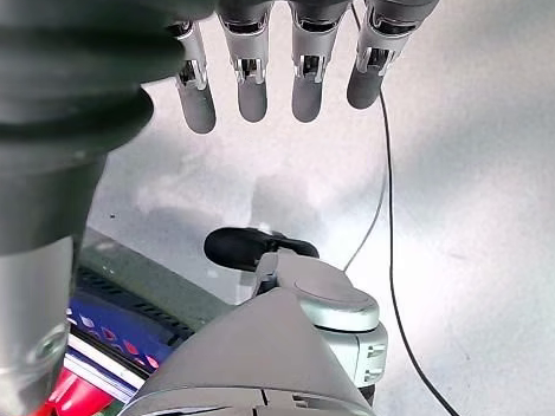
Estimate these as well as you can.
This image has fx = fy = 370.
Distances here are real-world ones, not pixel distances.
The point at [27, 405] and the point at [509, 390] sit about 26.3 inches from each other.
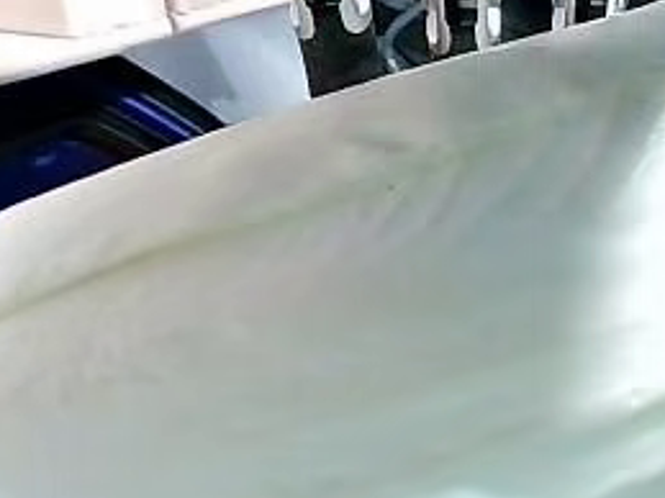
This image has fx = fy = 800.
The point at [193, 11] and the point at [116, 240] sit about 7.2 inches from each other.
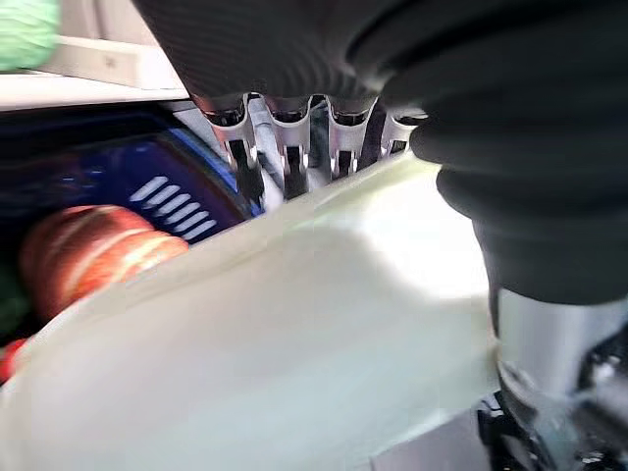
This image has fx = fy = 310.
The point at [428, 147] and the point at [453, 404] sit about 3.7 inches from each other.
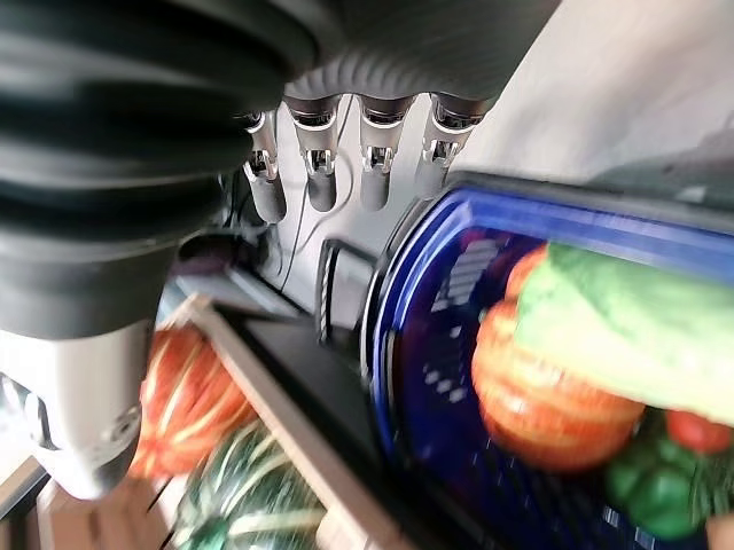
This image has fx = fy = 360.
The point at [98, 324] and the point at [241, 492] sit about 15.6 inches from each other.
